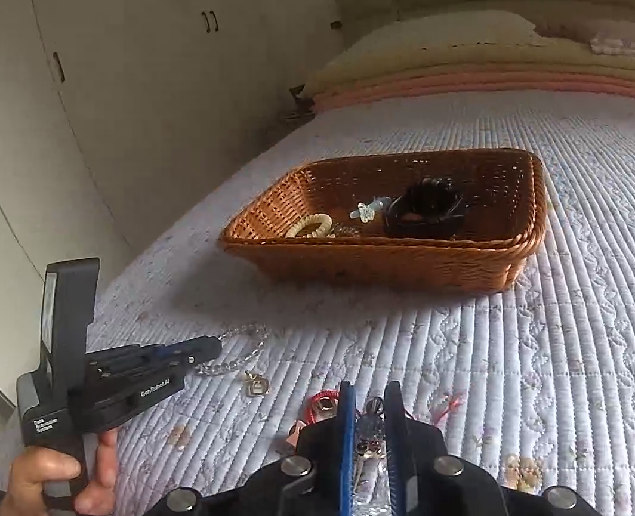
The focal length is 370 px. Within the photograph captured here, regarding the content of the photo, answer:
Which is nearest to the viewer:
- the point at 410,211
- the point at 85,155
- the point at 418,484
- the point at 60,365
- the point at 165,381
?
the point at 418,484

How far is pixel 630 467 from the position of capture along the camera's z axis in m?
0.115

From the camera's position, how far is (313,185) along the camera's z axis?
0.457m

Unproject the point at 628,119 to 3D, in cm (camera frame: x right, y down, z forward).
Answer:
(66.2, -34.5, 55.8)

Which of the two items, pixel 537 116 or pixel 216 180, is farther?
pixel 216 180

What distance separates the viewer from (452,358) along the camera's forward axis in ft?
0.735

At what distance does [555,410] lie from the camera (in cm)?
16.3

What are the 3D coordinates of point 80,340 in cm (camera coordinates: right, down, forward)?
(-14.4, 4.3, 18.3)

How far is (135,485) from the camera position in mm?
211

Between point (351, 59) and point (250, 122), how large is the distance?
2.751 feet

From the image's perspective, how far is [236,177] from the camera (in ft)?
2.573

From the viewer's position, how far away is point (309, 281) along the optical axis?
0.350 metres

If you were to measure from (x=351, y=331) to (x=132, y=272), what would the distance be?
16.54 inches

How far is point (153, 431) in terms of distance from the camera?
251 mm

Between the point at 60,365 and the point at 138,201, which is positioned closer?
the point at 60,365

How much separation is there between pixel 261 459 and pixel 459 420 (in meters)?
0.126

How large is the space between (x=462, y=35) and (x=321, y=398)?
1.180 m
